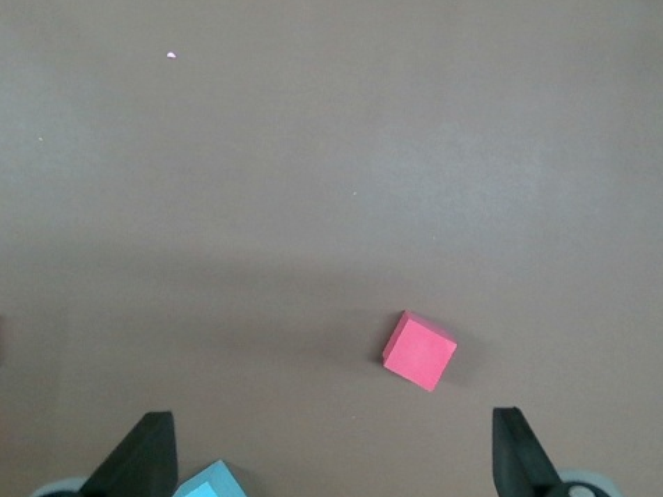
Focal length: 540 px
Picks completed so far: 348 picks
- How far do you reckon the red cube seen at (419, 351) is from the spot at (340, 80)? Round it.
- 32 cm.
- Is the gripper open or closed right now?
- Open
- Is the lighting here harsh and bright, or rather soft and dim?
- Rather soft and dim
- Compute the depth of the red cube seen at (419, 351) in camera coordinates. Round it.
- 58 cm.
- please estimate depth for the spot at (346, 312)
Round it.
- 64 cm.
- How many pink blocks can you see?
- One
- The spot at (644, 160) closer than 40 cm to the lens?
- No.
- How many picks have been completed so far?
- 348 picks
